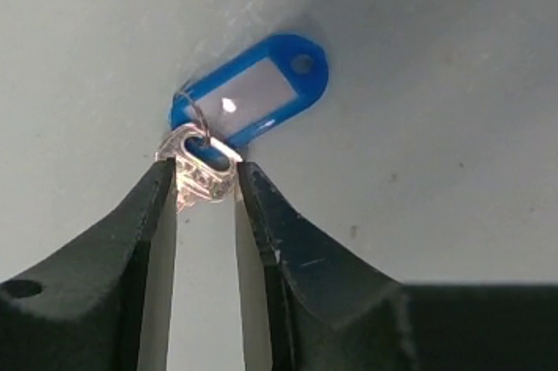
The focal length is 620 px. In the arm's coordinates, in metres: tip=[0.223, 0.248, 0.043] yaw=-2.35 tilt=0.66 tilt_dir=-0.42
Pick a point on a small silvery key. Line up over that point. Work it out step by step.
Small silvery key: pixel (203, 168)
Going straight down, the gripper lands at: (233, 135)
Gap right in the image ≈ -0.009 m
Gap up in the image ≈ -0.011 m
Image right, in the arm's axes = (cos(yaw), sin(yaw)) = (cos(-2.35), sin(-2.35)) = (-0.703, -0.711)
Image up, in the arm's axes = (-sin(yaw), cos(yaw)) = (0.711, -0.703)
Move = gap right × image right + gap up × image up = -0.009 × (-0.703, -0.711) + (-0.011) × (0.711, -0.703) = (-0.001, 0.014) m
New position = tip + move = (0.223, 0.248) + (-0.001, 0.014) = (0.222, 0.262) m
Length of the move = √((-0.001)² + 0.014²) = 0.014 m
Lined up before moving (within 0.02 m)? 0.014 < 0.02, so yes
